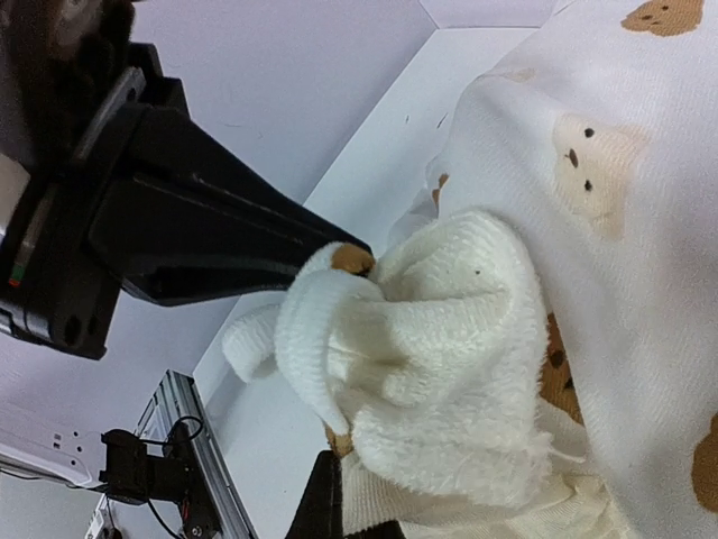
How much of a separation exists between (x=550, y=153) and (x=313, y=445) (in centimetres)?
35.5

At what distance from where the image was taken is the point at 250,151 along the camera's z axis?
0.517 metres

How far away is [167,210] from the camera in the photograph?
92mm

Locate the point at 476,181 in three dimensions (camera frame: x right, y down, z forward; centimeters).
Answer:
(3.9, -2.8, 11.5)

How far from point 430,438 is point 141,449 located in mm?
472

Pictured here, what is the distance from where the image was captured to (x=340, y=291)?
0.297 feet

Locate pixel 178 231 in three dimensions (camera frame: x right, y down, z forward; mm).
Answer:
(-44, -10, 93)

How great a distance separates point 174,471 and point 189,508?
55 mm

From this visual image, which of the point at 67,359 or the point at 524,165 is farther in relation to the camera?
the point at 67,359

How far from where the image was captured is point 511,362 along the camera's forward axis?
0.080m

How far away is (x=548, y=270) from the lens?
94 mm

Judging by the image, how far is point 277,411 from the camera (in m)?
0.423

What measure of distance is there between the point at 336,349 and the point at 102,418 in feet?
2.264

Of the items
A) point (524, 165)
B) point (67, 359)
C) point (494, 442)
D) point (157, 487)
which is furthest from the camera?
point (67, 359)

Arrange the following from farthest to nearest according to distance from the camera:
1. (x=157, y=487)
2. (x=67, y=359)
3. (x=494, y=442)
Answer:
(x=67, y=359) > (x=157, y=487) > (x=494, y=442)

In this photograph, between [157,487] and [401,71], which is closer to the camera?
[157,487]

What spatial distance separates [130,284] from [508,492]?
0.404 feet

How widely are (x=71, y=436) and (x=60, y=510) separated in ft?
1.777

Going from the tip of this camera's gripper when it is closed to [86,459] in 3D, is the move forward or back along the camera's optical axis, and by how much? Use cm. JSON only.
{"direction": "forward", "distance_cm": 24.0}

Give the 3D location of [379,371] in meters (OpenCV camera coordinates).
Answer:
(0.007, 0.024, 0.090)

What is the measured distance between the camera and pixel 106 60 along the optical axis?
8.3cm

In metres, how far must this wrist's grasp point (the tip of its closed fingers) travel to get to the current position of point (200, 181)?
0.086

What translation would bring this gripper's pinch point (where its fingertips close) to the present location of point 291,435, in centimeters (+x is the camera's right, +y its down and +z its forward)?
(-6.5, 12.9, 30.1)

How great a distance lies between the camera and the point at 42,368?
468 millimetres

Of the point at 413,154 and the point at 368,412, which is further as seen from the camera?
the point at 413,154

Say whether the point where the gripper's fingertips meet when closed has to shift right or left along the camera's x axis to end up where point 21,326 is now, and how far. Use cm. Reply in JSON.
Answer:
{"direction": "left", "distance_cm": 8.2}

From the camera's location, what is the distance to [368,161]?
51.5cm
